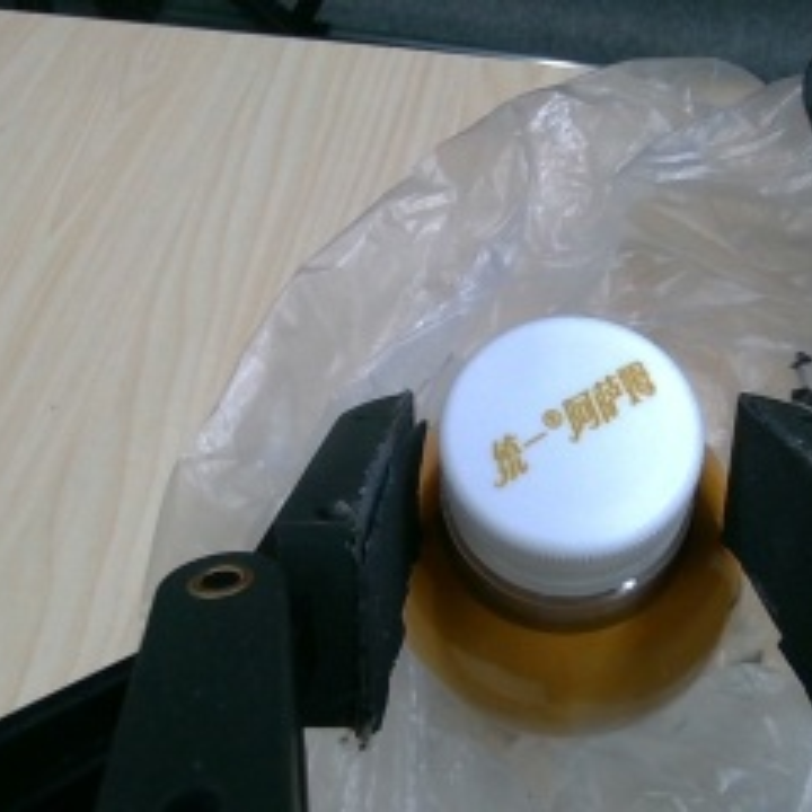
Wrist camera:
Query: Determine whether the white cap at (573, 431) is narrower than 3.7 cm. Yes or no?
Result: Yes
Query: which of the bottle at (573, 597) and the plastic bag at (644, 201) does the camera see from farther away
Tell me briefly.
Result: That's the plastic bag.
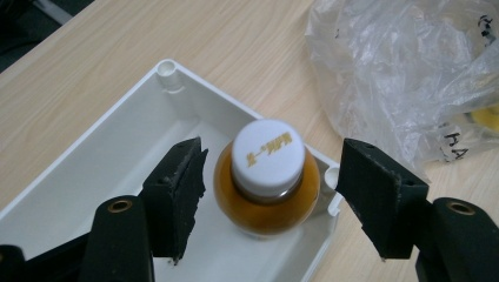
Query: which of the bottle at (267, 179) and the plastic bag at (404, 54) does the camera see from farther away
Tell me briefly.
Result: That's the plastic bag.
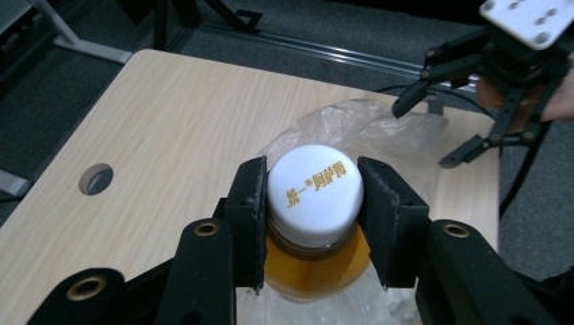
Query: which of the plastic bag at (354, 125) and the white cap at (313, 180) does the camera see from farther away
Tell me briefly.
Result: That's the plastic bag.
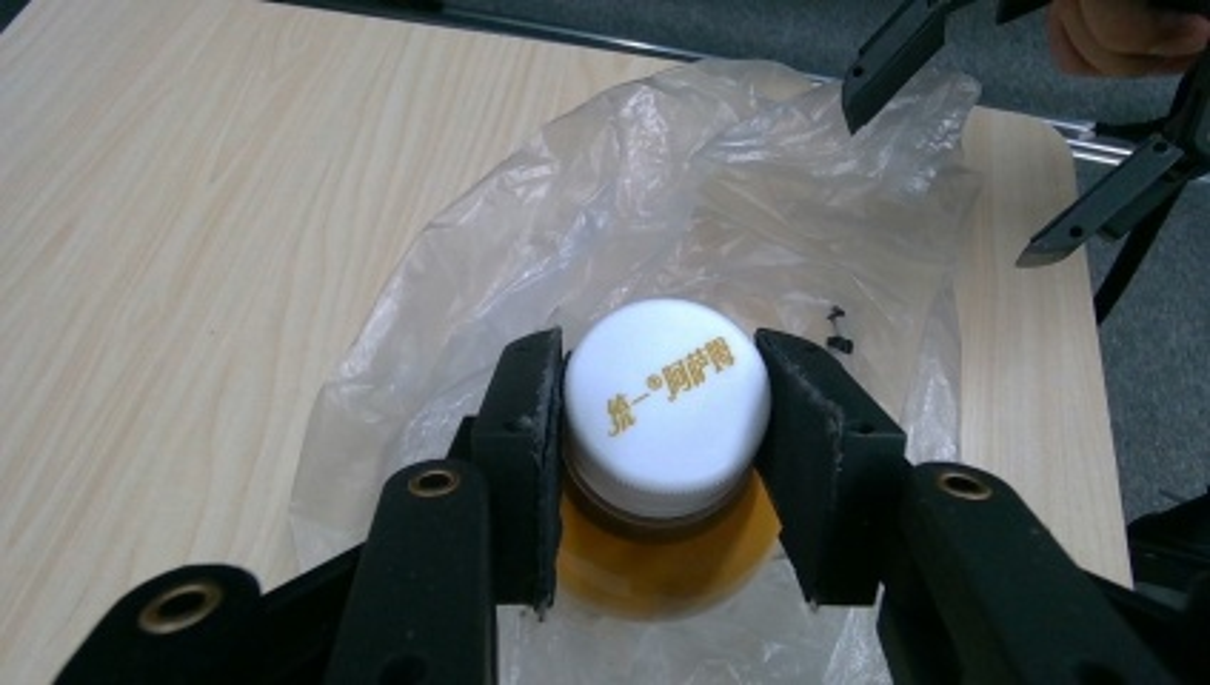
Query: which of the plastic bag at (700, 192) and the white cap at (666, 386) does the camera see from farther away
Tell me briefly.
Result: That's the plastic bag.
